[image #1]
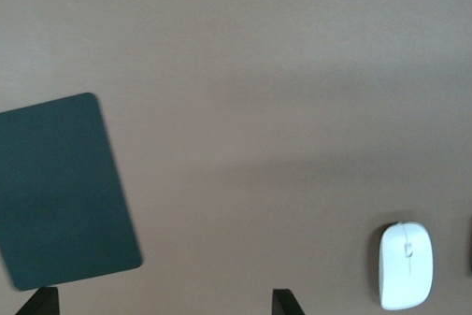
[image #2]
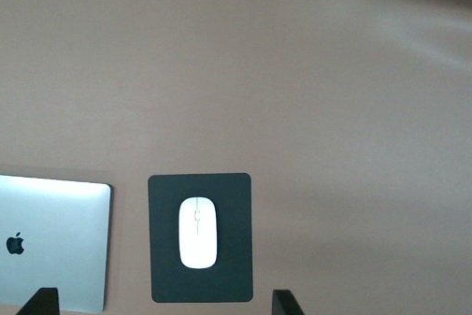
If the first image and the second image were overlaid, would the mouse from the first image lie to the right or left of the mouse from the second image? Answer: right
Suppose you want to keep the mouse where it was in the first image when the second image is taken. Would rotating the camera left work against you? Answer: no
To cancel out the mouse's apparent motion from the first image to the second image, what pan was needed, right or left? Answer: left
